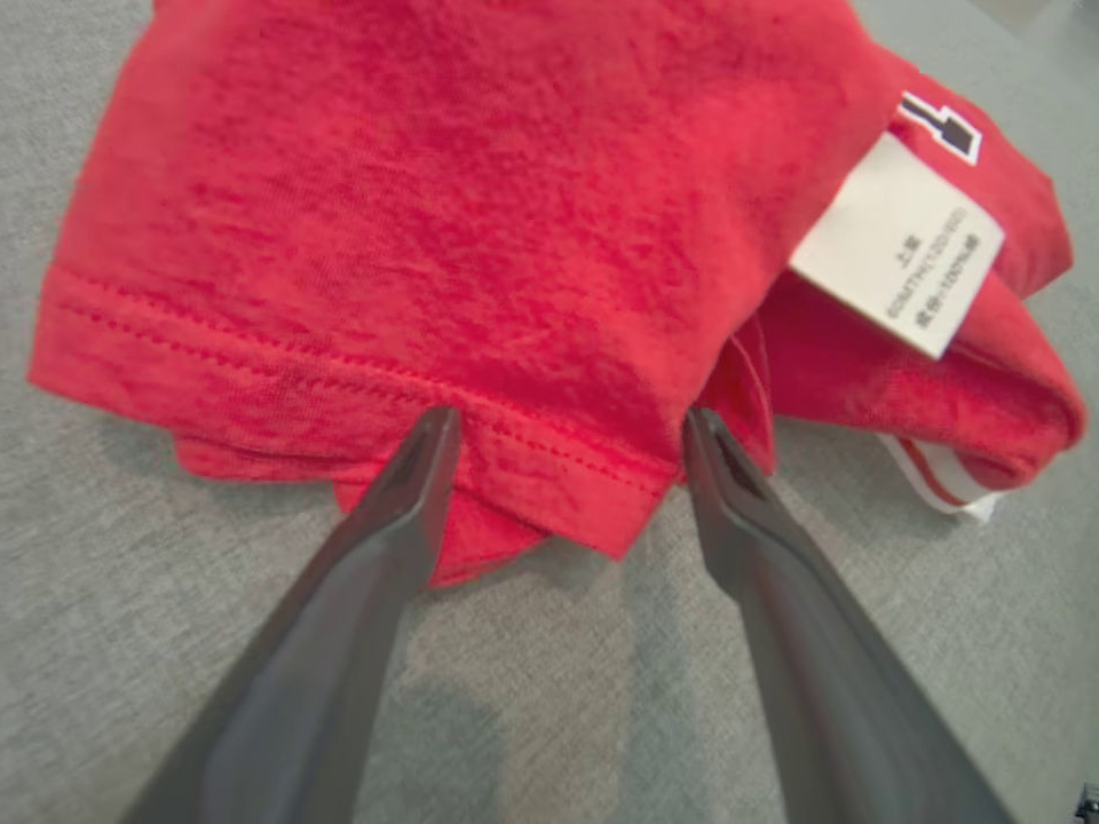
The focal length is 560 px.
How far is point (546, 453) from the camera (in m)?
0.099
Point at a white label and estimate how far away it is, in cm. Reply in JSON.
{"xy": [896, 253], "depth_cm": 9.3}
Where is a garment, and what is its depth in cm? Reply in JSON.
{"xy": [464, 204], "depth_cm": 9.0}
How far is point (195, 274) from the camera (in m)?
0.087
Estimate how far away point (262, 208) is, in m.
0.086
